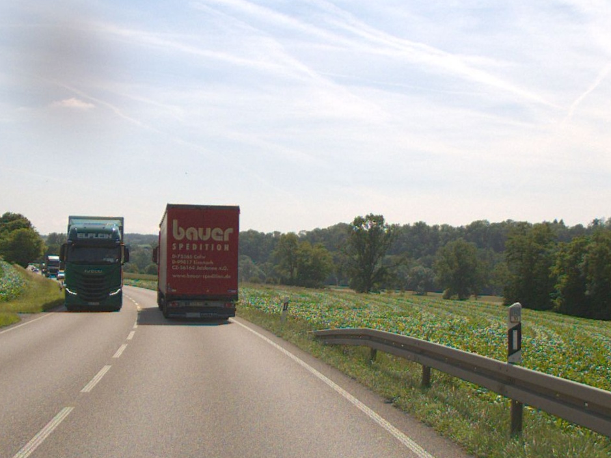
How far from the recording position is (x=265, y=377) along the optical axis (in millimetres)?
16248

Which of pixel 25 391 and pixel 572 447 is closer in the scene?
pixel 572 447

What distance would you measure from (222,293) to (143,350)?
14.3 m

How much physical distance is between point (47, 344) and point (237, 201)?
13.3 metres

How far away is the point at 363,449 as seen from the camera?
31.2ft

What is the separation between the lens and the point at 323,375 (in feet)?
54.6

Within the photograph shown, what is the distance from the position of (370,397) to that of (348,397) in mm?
286

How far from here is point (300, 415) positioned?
37.8ft

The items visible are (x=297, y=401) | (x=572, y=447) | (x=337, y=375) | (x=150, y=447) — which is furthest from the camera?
(x=337, y=375)

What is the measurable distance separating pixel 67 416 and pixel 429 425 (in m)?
3.94

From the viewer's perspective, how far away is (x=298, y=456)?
8990 millimetres

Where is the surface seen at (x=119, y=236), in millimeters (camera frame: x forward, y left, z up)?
(47153, 8414, -314)

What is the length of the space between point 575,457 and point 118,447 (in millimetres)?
3898

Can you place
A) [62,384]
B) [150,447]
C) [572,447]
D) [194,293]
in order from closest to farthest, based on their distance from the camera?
[572,447] < [150,447] < [62,384] < [194,293]

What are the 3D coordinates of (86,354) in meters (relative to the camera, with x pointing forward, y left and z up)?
(20.47, 4.31, -2.36)

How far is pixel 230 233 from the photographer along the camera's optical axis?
36.0 metres

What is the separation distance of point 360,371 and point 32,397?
5468mm

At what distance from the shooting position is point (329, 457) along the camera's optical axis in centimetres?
898

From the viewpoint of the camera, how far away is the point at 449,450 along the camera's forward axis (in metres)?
9.45

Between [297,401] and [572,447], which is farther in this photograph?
[297,401]

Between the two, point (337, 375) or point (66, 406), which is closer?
point (66, 406)

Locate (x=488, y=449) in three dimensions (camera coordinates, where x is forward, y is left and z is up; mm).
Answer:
(9141, -1590, -1822)

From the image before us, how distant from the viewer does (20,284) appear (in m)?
72.3
